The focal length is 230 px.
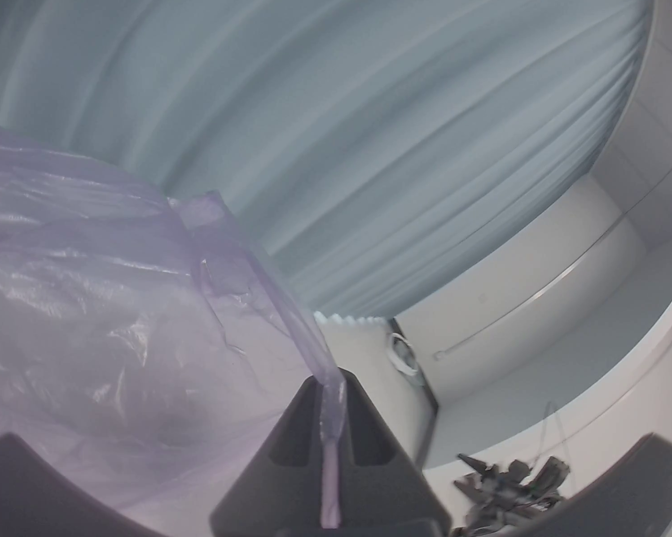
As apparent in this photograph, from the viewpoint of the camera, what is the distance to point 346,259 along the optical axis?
89.0cm

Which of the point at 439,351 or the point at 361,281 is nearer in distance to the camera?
the point at 361,281

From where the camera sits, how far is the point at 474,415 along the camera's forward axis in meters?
1.48

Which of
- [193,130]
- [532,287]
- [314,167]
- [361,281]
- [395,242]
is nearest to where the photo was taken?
[193,130]

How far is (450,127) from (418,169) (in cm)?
16.4

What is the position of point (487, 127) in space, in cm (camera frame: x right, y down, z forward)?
(46.4, -41.7, 55.5)

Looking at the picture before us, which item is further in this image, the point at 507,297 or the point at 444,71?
the point at 507,297

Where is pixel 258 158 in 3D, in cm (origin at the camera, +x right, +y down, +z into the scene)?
(-12.9, -18.4, 35.3)

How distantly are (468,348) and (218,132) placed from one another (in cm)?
245.8

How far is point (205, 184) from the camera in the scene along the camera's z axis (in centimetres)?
37.2

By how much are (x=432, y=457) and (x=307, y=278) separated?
1.42 meters

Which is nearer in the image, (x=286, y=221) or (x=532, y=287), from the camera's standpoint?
(x=286, y=221)

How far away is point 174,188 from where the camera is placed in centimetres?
37.6

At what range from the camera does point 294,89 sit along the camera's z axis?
0.30 meters

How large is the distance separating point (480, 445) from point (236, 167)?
1.73m

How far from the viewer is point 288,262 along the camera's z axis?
761mm

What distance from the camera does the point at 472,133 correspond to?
0.57m

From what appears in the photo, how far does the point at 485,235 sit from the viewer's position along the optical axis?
4.822 feet

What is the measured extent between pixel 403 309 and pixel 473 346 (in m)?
0.78

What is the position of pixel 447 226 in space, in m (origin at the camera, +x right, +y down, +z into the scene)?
(0.536, -0.195, 1.043)

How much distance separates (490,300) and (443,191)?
1.75 meters

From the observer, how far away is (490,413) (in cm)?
135.3

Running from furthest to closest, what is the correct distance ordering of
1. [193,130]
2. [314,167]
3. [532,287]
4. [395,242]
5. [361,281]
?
[532,287], [361,281], [395,242], [314,167], [193,130]
